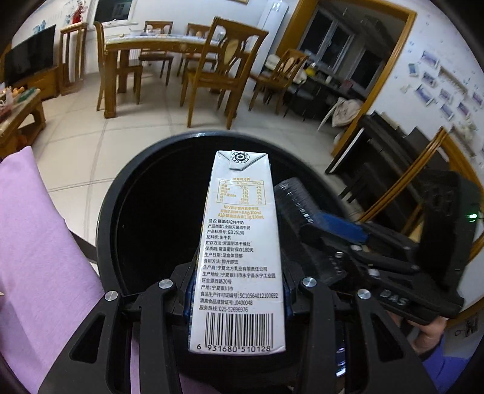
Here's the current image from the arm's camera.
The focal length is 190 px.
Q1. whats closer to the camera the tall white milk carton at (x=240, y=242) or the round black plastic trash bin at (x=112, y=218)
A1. tall white milk carton

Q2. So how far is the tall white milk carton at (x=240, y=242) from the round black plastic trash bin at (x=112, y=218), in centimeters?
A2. 10.1

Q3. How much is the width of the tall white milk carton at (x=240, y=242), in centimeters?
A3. 3.9

